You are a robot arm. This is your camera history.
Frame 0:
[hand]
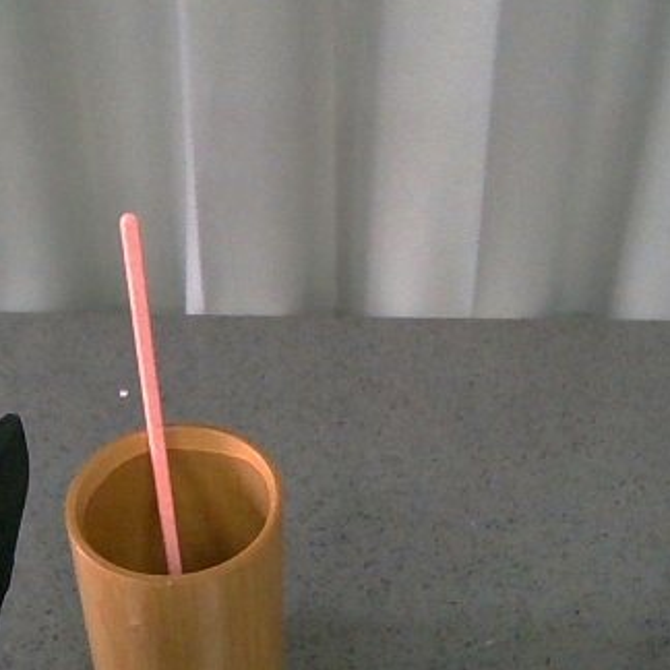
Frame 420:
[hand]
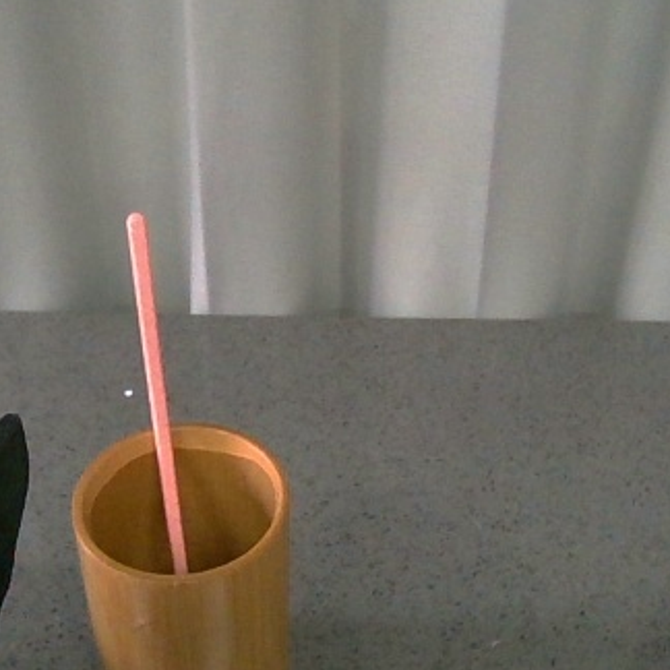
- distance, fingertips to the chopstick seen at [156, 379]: 0.238 m.
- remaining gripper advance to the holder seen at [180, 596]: 0.108 m.
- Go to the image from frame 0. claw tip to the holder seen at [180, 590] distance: 0.204 m.
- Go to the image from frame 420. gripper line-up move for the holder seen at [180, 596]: 0.043 m to the left, 0.171 m down.
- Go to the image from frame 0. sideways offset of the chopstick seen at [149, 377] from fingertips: 0.061 m to the left.
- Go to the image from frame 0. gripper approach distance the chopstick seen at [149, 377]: 0.183 m.
